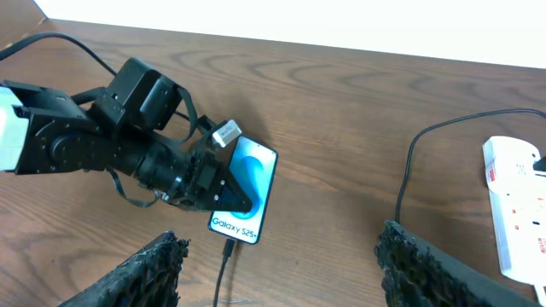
> What side-to-side motion aligns the claw with the white power strip at (516, 183)?
0.31m to the right
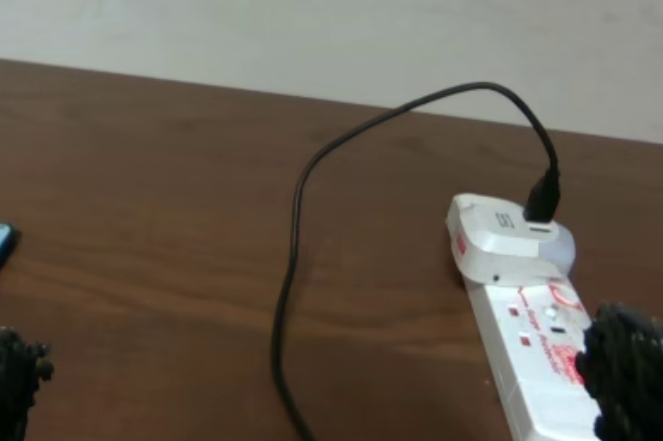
> What side-to-side motion aligns the claw with the black plug at (544, 197)?
0.15m to the right
